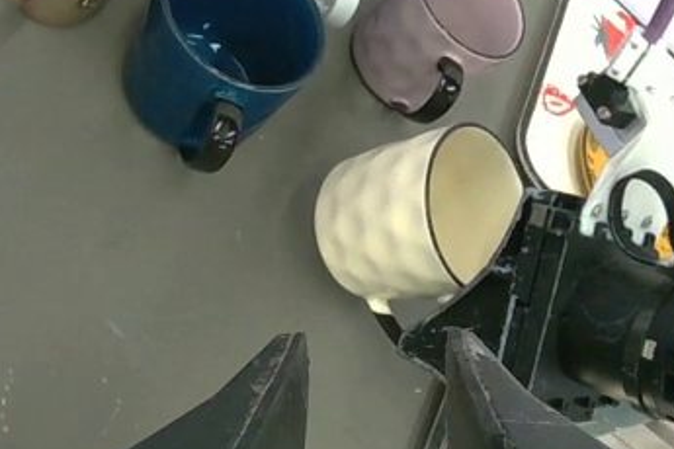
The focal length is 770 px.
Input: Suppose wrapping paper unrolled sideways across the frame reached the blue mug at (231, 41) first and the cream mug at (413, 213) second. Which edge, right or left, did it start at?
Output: left
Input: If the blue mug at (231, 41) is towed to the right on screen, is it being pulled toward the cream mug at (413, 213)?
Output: yes
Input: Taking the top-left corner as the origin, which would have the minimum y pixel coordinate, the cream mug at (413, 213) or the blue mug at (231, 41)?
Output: the blue mug
